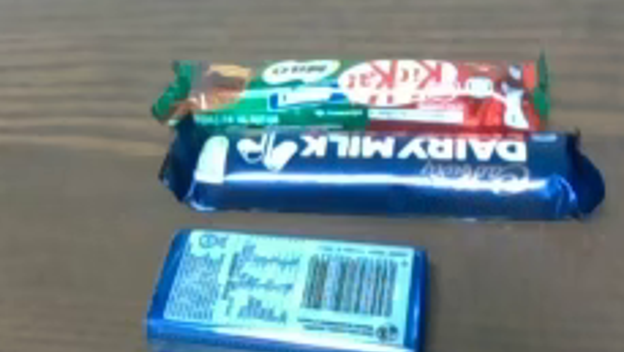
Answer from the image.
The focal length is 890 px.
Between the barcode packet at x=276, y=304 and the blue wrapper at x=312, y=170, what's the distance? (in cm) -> 6.0 cm
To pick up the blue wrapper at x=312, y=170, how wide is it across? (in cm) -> 2.7 cm
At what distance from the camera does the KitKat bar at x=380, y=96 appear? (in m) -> 0.309 m
